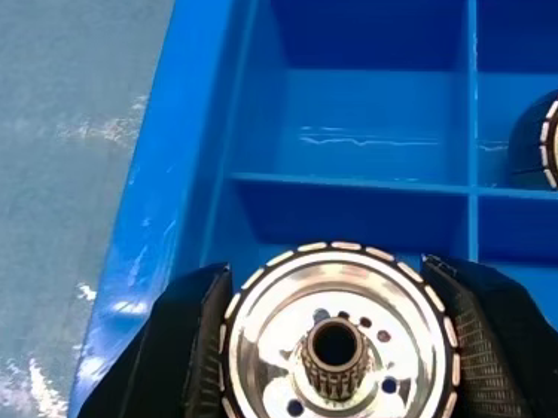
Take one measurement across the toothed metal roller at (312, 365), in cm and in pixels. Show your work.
Actual span ≈ 3.6 cm
Edges: (222, 365), (459, 365)
Span in pixels = 459 - 222 = 237 px
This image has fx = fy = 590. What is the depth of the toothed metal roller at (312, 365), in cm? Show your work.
Depth = focal length · actual span / span in pixels = 590 · 3.6 / 237 = 9.0 cm
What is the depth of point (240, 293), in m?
0.095
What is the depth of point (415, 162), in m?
0.163
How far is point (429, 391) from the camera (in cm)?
8.5
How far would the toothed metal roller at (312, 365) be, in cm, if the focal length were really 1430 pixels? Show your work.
Depth = focal length · actual span / span in pixels = 1430 · 3.6 / 237 = 21.7 cm
